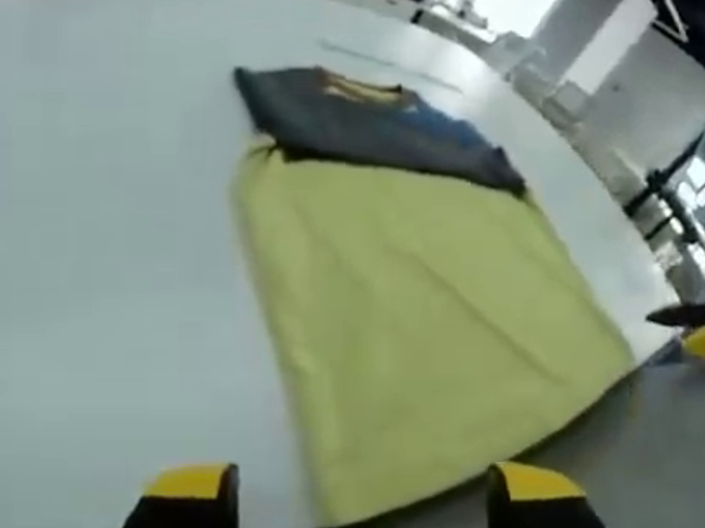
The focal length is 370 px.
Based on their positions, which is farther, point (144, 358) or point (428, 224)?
point (428, 224)

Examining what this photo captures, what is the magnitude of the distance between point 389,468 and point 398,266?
129 millimetres

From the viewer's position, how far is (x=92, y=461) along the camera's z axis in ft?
0.342

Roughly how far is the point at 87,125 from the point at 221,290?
7.47 inches

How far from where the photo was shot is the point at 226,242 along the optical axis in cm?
20.1

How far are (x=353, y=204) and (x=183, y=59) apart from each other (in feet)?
0.886

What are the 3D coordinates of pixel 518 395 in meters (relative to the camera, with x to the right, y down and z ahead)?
(0.110, 0.084, 0.214)

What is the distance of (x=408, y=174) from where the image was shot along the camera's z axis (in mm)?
323

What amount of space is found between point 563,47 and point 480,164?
4.409m

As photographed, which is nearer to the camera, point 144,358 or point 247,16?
point 144,358

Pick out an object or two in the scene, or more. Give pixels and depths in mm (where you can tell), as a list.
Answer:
- grey floor (691, 478)
- dark grey folded garment (370, 124): 356 mm
- yellow-green rectangular cloth template (424, 313): 224 mm
- large white counter (16, 252)

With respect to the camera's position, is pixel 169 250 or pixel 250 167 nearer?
pixel 169 250

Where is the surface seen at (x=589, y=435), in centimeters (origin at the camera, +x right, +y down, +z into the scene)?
(20.1, 13.7, 23.8)

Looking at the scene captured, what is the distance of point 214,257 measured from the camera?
0.190 m

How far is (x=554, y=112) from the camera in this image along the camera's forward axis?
10.057ft

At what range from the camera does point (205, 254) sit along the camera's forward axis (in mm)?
190

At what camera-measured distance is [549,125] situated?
0.897 meters

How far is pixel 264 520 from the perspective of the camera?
119mm
